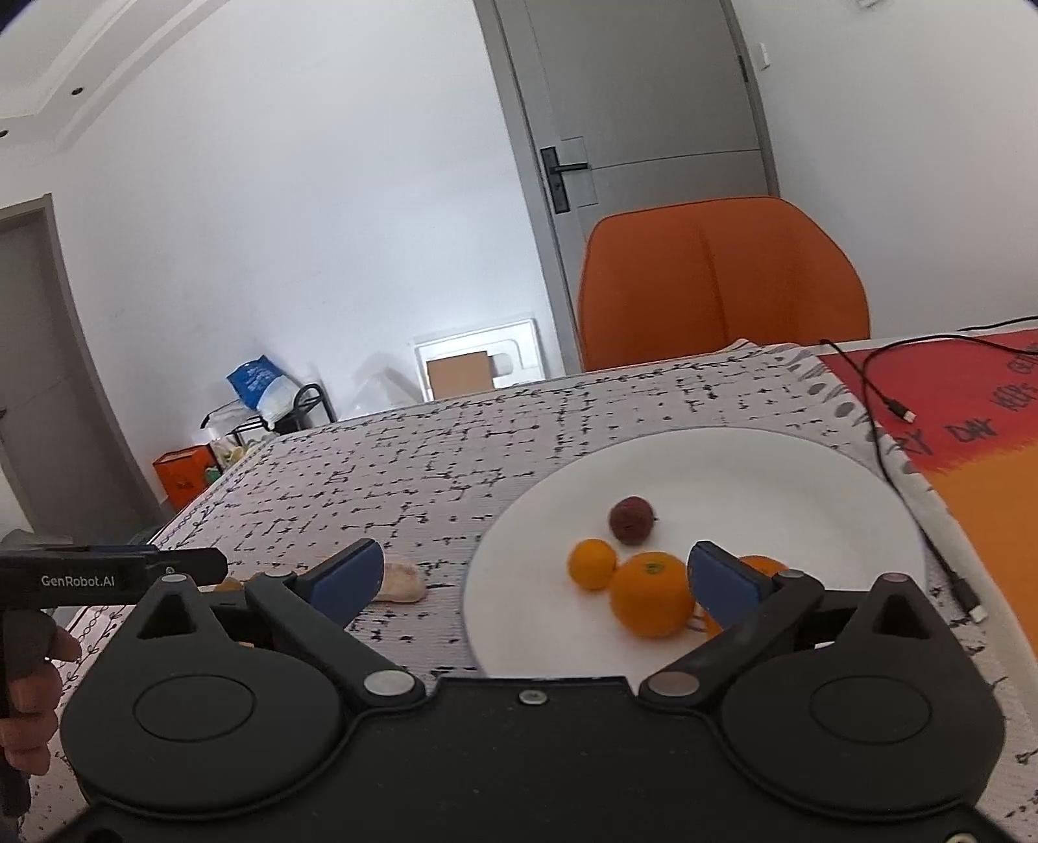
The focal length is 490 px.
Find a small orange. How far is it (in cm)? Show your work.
Pixel: (591, 563)
Edge pixels: (574, 583), (611, 546)
Size in pixels = √((611 − 574)² + (583 − 546)²) = 52 px
Actual size ≈ 2.4 cm
Distance from the camera = focal length × actual size / size in pixels = 490 × 2.4 / 52 = 22.6 cm
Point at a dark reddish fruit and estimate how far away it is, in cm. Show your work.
Pixel: (631, 519)
Edge pixels: (621, 544), (641, 497)
Size in pixels = √((641 − 621)² + (544 − 497)²) = 51 px
Actual size ≈ 2.6 cm
Distance from the camera = focal length × actual size / size in pixels = 490 × 2.6 / 51 = 25.0 cm
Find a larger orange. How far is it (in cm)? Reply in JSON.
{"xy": [652, 600], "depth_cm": 18.0}
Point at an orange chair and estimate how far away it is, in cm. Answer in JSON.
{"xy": [721, 279], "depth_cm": 69.9}
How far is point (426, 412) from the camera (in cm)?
52.0
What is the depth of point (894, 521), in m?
0.166
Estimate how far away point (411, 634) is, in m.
0.230
